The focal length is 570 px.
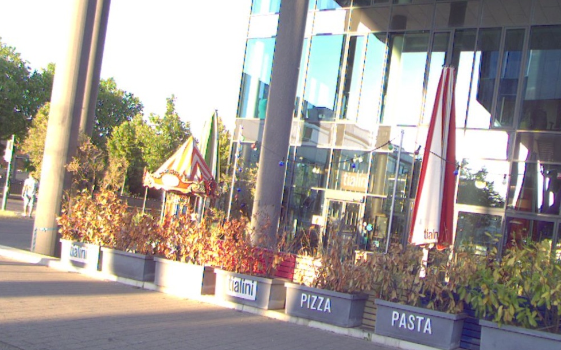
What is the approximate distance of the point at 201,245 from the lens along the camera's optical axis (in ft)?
27.3

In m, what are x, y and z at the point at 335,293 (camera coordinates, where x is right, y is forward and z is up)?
(0.70, 7.04, -1.44)

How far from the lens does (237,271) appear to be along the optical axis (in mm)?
8330

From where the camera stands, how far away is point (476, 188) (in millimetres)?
73608

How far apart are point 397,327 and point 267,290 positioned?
192 centimetres

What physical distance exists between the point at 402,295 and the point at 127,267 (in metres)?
4.62

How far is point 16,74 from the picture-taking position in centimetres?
7482

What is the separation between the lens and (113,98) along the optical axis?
76.4 meters

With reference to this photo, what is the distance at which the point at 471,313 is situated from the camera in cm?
661

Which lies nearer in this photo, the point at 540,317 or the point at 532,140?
the point at 540,317

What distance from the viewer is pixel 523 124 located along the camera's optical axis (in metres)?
14.6

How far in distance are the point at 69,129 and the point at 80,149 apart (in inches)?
21.1

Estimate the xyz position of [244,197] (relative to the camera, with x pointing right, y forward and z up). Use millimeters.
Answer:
(-807, 13221, -526)

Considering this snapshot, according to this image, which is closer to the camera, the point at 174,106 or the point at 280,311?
the point at 280,311

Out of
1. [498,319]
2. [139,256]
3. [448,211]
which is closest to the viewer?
[498,319]

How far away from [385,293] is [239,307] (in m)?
2.21

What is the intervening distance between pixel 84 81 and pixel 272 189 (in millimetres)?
4418

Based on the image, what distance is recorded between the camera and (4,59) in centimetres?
7489

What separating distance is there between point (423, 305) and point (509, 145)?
9.02 m

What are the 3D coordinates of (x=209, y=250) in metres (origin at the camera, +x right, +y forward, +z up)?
(-1.11, 9.06, -1.16)

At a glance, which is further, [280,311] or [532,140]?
[532,140]

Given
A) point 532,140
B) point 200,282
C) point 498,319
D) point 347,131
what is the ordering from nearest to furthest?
1. point 498,319
2. point 200,282
3. point 532,140
4. point 347,131

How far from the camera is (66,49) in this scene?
1201cm
